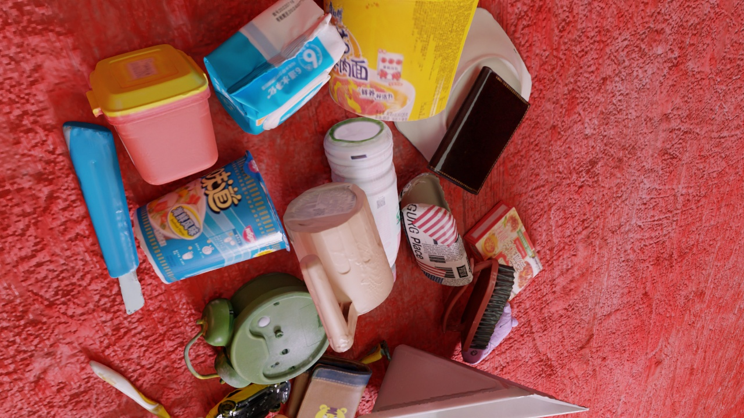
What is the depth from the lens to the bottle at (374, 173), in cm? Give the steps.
Opposite edges: (379, 120), (393, 278)
True size across the view ≈ 16.9 cm
Size in the image = √((393 - 379)² + (278 - 120)²) = 159 px
Focal length ≈ 530 px
Depth = focal length × true size / size in the image = 530 × 16.9 / 159 = 56.3 cm
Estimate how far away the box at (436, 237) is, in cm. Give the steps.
Opposite edges: (415, 176), (455, 286)
True size across the view ≈ 13.7 cm
Size in the image = √((455 - 415)² + (286 - 176)²) = 117 px
Depth = focal length × true size / size in the image = 530 × 13.7 / 117 = 62.1 cm
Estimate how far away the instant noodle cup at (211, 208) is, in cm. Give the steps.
Opposite edges: (147, 257), (271, 199)
True size across the view ≈ 12.0 cm
Size in the image = √((271 - 147)² + (257 - 199)²) = 137 px
Depth = focal length × true size / size in the image = 530 × 12.0 / 137 = 46.4 cm
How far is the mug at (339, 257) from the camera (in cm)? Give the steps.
Opposite edges: (298, 196), (352, 346)
True size across the view ≈ 14.8 cm
Size in the image = √((352 - 298)² + (346 - 196)²) = 159 px
Depth = focal length × true size / size in the image = 530 × 14.8 / 159 = 49.3 cm
